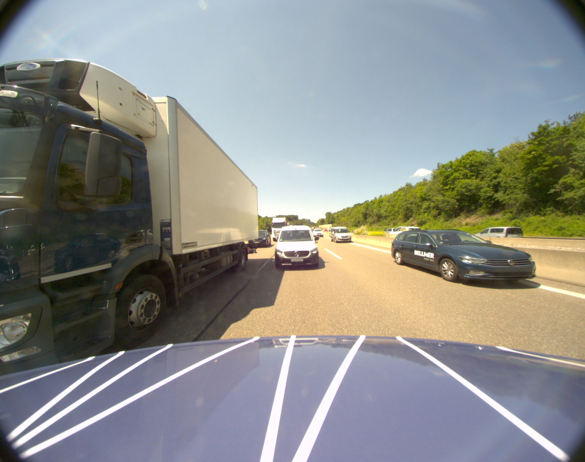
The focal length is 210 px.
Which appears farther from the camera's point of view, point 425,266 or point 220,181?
point 425,266

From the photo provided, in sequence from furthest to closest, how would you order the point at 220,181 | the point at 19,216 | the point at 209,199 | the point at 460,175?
the point at 460,175
the point at 220,181
the point at 209,199
the point at 19,216

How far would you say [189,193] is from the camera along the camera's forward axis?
412 centimetres

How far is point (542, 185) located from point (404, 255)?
43.1m

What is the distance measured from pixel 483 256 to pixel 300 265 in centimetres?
565

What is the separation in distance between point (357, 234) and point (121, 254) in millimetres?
25621

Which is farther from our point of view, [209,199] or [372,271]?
[372,271]

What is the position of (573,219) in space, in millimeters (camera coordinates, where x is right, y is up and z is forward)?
(35633, 1748, 26142)

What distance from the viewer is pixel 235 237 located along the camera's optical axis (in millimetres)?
6924

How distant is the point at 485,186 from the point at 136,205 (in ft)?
178

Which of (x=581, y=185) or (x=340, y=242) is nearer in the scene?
(x=340, y=242)

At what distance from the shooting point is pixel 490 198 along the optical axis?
126 ft

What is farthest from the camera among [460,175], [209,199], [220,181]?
[460,175]

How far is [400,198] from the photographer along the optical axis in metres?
72.7

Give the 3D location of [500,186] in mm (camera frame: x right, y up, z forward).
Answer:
(37445, 8428, 37239)

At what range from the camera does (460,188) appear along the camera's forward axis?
1695 inches

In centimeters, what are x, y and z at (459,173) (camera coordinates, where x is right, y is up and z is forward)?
(3827, 1382, 4729)

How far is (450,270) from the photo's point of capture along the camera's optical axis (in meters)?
5.68

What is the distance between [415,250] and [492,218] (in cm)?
4372

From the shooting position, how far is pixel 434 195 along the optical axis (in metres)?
52.5

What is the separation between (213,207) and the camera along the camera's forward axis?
5.26 m

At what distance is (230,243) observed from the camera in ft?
21.2

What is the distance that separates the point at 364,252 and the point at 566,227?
31.1 metres
